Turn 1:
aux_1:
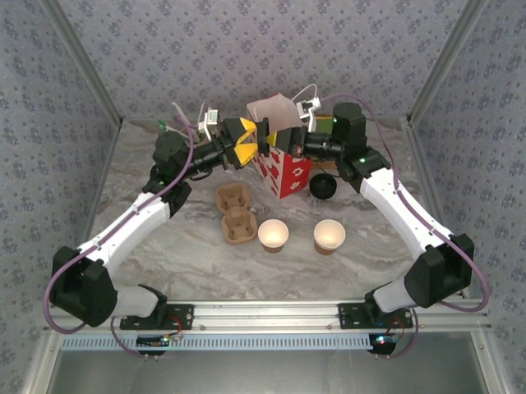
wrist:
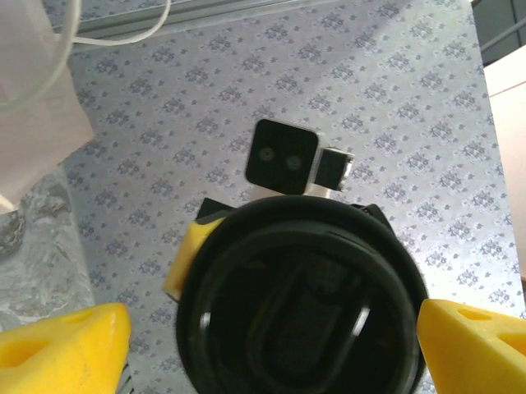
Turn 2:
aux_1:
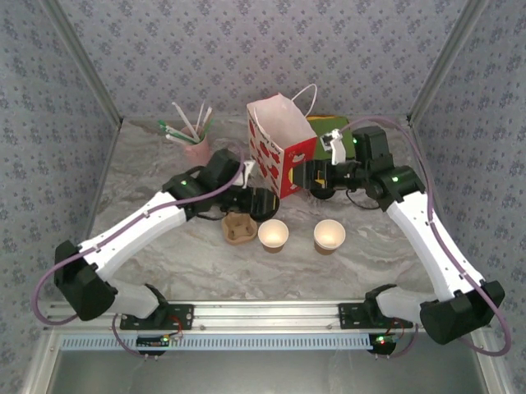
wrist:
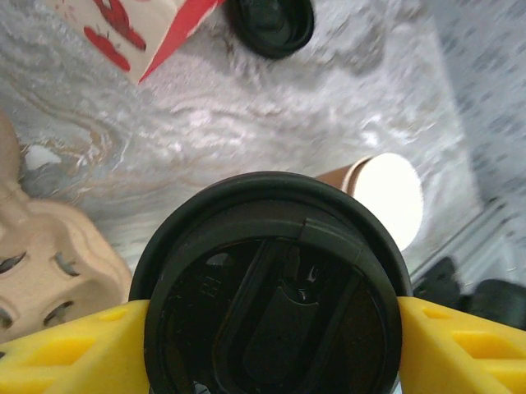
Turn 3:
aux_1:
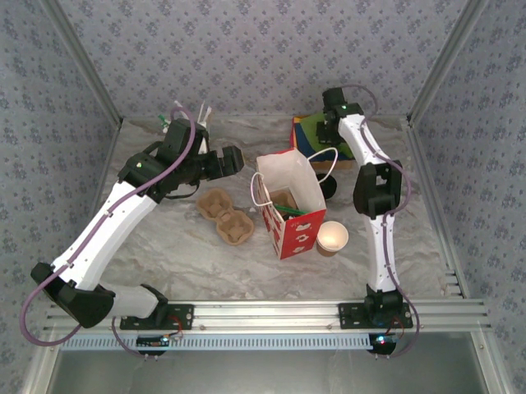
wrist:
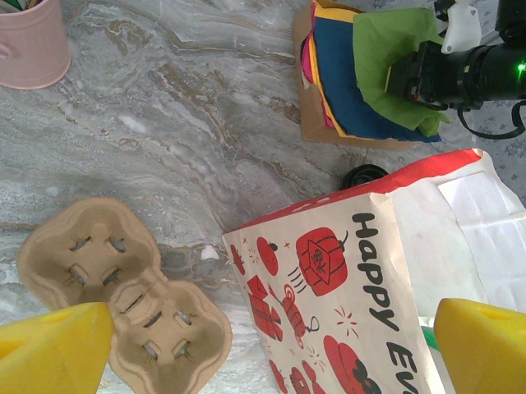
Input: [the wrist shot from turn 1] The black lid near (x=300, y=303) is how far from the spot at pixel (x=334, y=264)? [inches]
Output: approximately 0.6 in
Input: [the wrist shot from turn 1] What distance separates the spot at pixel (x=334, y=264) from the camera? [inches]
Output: approximately 3.8 in
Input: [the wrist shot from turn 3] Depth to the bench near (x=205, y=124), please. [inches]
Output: approximately 16.7 in
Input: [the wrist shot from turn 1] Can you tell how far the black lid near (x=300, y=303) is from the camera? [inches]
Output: approximately 3.8 in
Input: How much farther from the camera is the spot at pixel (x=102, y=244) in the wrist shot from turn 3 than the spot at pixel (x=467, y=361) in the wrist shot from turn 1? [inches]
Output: 10.4 in
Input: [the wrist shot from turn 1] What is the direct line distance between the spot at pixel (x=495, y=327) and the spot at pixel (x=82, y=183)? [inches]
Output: approximately 31.8 in
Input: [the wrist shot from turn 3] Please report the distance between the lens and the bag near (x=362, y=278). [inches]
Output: approximately 7.6 in
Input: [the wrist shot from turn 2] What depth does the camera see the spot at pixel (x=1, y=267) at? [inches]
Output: approximately 8.3 in
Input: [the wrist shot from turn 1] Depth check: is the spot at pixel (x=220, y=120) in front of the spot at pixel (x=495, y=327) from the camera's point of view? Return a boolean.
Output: false
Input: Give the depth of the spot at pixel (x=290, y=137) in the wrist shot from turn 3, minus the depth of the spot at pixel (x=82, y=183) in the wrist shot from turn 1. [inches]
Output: -9.8 in
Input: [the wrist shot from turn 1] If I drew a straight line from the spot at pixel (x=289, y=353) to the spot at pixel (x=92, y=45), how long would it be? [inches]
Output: approximately 32.9 in
